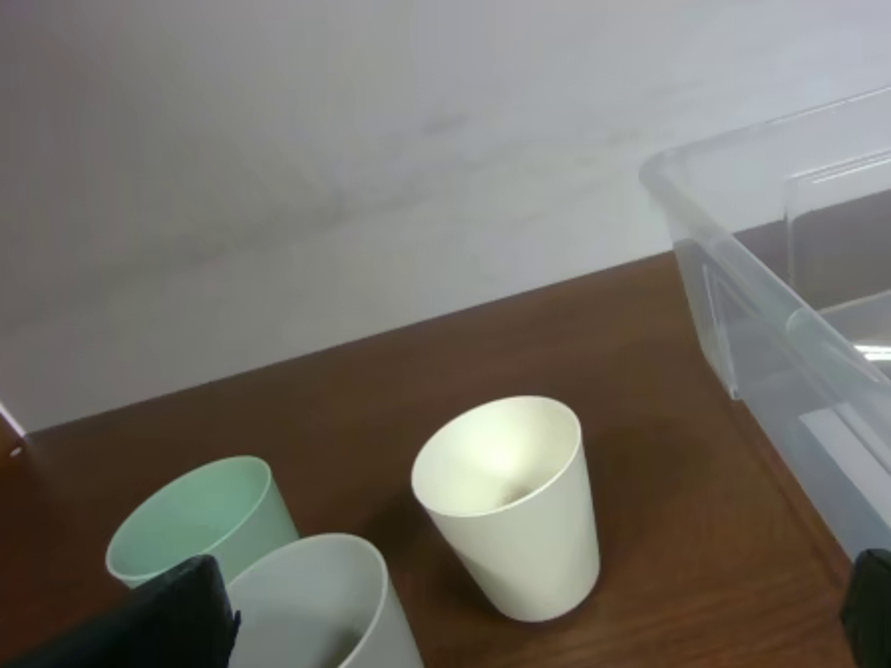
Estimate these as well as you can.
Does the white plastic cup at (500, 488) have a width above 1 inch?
yes
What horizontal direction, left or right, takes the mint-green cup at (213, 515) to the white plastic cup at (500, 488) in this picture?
right
